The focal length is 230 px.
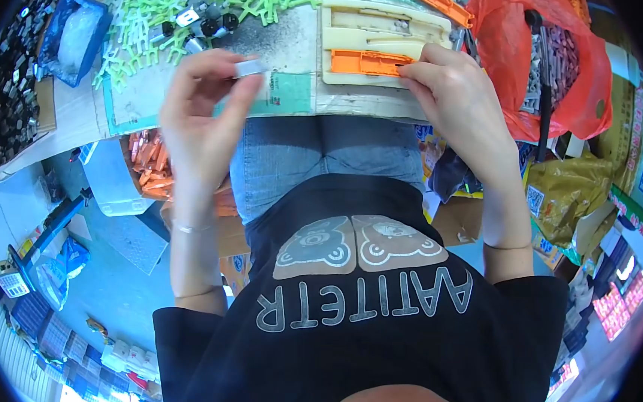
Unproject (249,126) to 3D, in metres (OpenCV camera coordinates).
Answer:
(-0.107, -0.111, 0.320)

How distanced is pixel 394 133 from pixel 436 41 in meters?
0.179

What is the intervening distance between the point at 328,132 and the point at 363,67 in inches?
7.00

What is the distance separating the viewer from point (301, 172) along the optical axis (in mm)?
372

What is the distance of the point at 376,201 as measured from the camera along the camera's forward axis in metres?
0.332

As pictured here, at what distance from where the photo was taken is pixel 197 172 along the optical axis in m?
0.156

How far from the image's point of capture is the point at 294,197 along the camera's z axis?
34.8 cm

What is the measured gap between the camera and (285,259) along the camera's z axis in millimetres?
219

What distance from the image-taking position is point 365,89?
0.729 ft

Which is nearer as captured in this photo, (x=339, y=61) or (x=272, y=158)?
(x=339, y=61)

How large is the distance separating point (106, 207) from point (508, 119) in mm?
1298

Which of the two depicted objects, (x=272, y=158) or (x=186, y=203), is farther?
(x=272, y=158)

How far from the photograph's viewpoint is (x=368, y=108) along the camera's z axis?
0.762 ft

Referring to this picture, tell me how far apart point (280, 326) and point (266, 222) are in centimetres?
22.0

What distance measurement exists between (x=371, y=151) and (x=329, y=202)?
0.351 ft

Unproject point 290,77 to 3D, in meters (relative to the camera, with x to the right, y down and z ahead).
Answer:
(-0.031, -0.125, 0.209)

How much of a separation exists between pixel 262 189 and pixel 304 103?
17.6 centimetres

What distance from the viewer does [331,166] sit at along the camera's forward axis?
379 mm

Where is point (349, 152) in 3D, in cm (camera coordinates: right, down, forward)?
(4.6, -7.9, 36.8)

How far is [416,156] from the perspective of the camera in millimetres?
376
